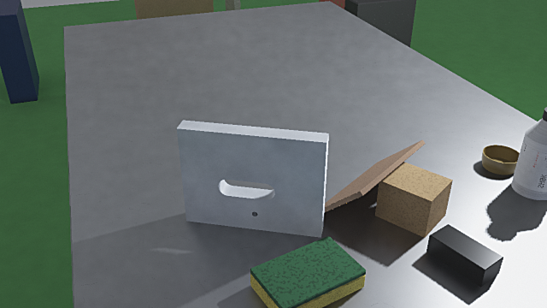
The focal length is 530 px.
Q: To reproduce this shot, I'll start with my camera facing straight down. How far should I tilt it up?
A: roughly 59 deg
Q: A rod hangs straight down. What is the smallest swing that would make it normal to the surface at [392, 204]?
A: roughly 90 deg
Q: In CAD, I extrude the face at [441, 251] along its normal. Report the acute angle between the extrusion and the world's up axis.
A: roughly 90 deg
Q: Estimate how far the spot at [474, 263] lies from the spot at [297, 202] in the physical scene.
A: roughly 0.223 m
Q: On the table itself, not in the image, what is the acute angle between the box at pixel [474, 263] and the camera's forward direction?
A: roughly 37 deg
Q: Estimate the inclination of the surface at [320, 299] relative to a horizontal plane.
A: roughly 89 deg
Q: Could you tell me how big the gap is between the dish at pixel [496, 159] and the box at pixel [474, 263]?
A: roughly 0.200 m
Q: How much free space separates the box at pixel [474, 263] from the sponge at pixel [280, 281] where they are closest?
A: roughly 0.107 m
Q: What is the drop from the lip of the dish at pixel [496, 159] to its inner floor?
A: roughly 0.021 m
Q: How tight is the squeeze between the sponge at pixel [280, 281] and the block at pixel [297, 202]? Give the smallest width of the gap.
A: roughly 0.029 m
